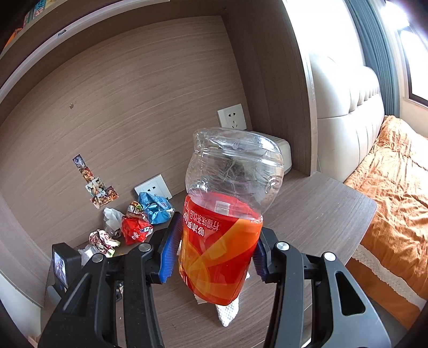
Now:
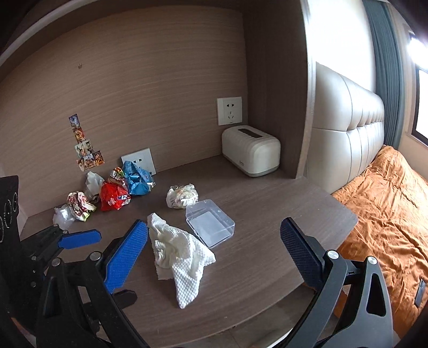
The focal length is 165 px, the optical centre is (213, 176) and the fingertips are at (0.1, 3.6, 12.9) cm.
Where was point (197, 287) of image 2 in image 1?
[237, 304]
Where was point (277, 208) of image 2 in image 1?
[299, 211]
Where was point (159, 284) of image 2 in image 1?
[199, 308]
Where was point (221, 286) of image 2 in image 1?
[260, 298]
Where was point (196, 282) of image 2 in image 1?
[235, 300]
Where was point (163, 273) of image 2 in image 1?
[202, 297]
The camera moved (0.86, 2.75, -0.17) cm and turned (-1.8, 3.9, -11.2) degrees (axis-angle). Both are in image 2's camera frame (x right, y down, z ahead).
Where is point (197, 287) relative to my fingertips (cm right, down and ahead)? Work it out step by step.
In image 1: (237, 304)
Lens distortion: too large to triangulate
Estimated depth ≈ 19.1 cm
Right of the camera ≈ -2.2 cm
Down from the camera ≈ 15.4 cm
From the fingertips = (right, down, depth) - fingertips = (-2.2, 15.4, 19.1) - (0.1, 3.6, 12.9) = (-2.3, 11.8, 6.2) cm
Between the fingers? no
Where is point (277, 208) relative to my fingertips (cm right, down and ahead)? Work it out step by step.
In image 1: (299, 211)
Lens distortion: too large to triangulate
Estimated depth ≈ 32.3 cm
Right of the camera ≈ 13.3 cm
Down from the camera ≈ 6.8 cm
From the fingertips = (right, down, depth) - fingertips = (13.3, 6.8, 32.3) - (0.1, 3.6, 12.9) = (13.2, 3.2, 19.4) cm
Between the fingers? no
